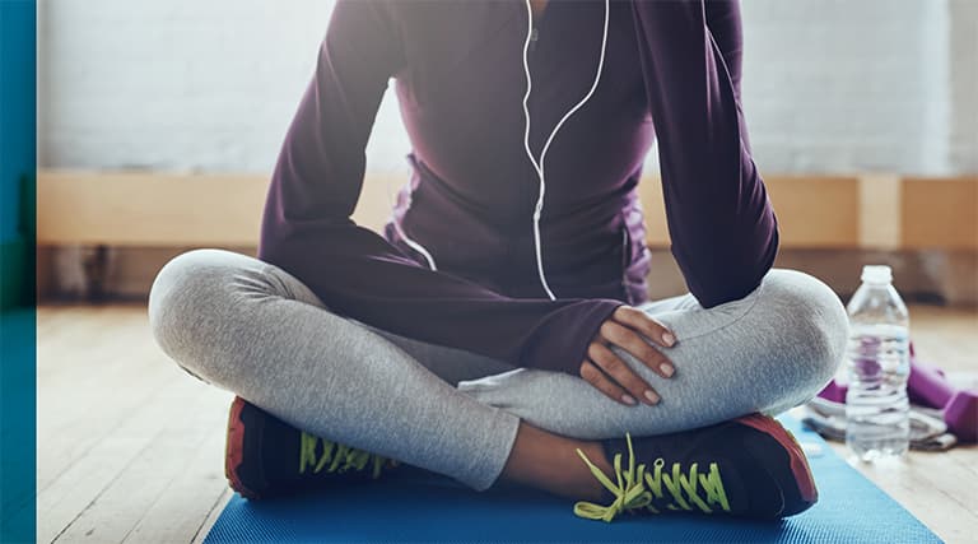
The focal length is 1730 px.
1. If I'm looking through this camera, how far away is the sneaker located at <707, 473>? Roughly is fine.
The range from the camera to the sneaker located at <707, 473> is 5ft.
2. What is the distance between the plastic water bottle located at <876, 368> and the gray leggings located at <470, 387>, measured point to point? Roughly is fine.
The distance from the plastic water bottle located at <876, 368> to the gray leggings located at <470, 387> is 2ft.
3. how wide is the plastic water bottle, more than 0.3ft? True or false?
false
